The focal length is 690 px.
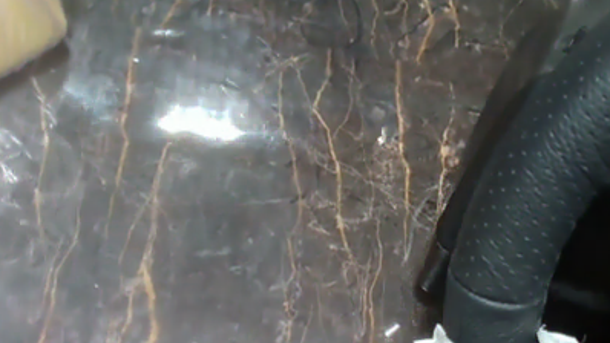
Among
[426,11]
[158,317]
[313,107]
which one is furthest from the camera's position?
[426,11]

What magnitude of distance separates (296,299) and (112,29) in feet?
0.604

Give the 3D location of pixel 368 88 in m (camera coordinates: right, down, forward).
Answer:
(0.036, -0.048, 0.397)

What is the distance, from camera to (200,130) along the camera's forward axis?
1.225 ft

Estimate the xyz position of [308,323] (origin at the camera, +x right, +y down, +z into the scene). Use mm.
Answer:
(2, 73, 328)

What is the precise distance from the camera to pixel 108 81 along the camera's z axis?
0.383 m

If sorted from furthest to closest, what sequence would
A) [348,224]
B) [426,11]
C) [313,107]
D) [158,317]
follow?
[426,11]
[313,107]
[348,224]
[158,317]

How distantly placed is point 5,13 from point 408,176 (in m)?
0.210

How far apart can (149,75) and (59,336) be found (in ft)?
0.474

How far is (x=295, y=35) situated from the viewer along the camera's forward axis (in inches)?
16.11

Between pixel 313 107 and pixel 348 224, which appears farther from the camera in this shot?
pixel 313 107

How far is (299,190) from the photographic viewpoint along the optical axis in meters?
0.362

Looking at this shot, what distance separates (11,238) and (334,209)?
6.02 inches

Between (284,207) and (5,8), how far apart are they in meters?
0.158

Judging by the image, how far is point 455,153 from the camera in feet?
1.250

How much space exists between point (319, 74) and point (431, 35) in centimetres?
7.6

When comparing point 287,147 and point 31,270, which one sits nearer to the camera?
point 31,270

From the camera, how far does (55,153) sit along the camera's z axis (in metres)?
0.360

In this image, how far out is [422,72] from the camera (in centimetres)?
40.5

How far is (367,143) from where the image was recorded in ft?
1.244

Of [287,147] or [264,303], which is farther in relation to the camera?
[287,147]

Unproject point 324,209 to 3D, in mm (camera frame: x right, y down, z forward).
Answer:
(10, 19, 358)

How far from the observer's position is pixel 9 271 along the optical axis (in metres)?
0.330
